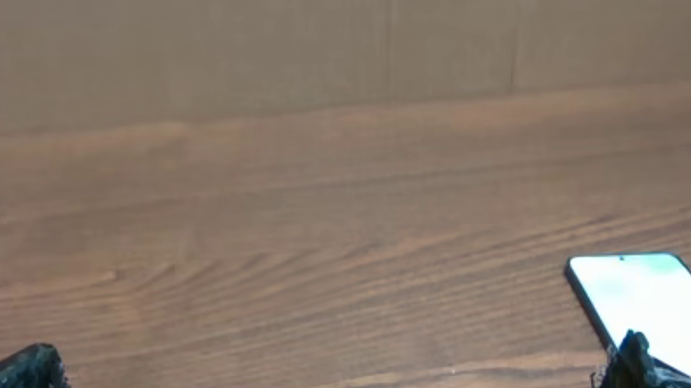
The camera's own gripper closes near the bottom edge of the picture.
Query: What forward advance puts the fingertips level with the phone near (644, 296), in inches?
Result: Roughly 8.1 in ahead of the tips.
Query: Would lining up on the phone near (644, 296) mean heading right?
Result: Yes
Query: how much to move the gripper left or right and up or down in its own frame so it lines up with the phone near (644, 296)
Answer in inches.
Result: It's 7.2 in to the right and 5.7 in down in the gripper's frame.
